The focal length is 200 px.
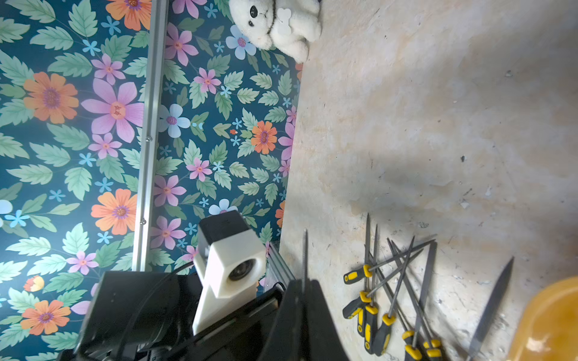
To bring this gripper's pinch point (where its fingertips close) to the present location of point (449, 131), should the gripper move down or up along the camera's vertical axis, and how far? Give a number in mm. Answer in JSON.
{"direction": "up", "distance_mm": 99}

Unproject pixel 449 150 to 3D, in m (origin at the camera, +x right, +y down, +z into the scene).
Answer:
(0.174, -0.027, 0.232)

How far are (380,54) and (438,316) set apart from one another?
0.356 m

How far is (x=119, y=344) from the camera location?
15.1 cm

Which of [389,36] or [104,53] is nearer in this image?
[389,36]

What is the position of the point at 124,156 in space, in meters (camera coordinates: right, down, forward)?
(-0.448, -0.048, 0.523)

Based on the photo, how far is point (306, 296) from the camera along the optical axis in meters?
0.076

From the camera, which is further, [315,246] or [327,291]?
[315,246]

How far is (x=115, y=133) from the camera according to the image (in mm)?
507

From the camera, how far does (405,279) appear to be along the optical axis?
26.8 centimetres

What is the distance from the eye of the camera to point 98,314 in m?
0.146

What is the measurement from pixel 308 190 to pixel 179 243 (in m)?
0.430

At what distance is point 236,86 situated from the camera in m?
0.609

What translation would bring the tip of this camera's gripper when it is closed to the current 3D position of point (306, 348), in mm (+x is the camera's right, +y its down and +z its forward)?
(2, 0, -31)

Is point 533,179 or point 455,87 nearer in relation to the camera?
point 533,179

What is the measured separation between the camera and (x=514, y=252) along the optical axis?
0.584ft

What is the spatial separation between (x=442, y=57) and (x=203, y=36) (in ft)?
1.875

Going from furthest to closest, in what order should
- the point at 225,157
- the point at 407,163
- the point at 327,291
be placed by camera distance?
the point at 225,157 → the point at 327,291 → the point at 407,163

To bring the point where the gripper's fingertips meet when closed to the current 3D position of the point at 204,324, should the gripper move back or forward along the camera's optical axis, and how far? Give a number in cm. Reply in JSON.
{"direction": "forward", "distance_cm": 4.7}

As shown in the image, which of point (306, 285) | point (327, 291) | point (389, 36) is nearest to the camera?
point (306, 285)

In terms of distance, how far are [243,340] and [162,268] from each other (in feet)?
2.015

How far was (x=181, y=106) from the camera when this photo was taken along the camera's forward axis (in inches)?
21.93

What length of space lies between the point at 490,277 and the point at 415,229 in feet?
0.265

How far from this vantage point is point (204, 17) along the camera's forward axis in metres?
0.541

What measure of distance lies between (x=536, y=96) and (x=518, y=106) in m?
0.012

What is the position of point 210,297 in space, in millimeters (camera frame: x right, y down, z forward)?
(-55, 71, 128)

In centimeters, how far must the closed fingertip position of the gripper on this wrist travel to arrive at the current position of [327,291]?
36.5
